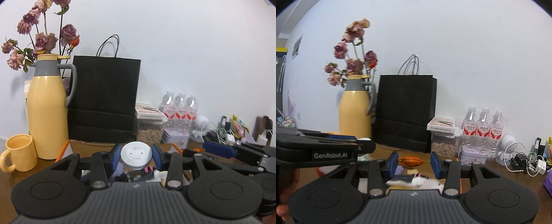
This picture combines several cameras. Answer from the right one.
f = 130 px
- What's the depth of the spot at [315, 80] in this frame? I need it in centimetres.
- It's roughly 86.8 centimetres from the lens.
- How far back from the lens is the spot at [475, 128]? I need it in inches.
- Depth: 19.7 inches.
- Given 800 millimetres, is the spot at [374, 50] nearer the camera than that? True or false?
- true
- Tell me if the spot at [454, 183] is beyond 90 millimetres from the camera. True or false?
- false
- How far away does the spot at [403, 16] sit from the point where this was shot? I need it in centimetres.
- Roughly 53.8 centimetres.
